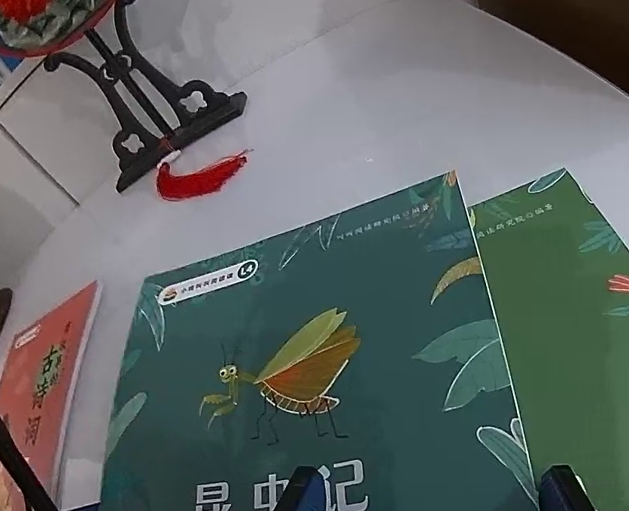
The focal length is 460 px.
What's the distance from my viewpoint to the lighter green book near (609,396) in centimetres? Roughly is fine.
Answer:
The lighter green book near (609,396) has a depth from the camera of 11 cm.
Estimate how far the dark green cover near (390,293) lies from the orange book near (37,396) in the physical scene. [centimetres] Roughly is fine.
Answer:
The vector from the orange book near (37,396) to the dark green cover near (390,293) has a length of 30 cm.
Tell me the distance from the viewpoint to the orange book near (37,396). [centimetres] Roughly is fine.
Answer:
Relative to the camera, the orange book near (37,396) sits at a depth of 31 cm.
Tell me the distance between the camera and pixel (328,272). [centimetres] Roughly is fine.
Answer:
The scene depth at pixel (328,272) is 19 cm.
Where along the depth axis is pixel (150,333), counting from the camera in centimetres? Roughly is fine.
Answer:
From the viewpoint of this photo, pixel (150,333) is 21 cm away.
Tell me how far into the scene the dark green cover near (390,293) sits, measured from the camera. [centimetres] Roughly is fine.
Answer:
The estimated depth of the dark green cover near (390,293) from the camera is 17 cm.
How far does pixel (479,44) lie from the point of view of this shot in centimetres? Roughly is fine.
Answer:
The picture puts pixel (479,44) at a depth of 32 cm.
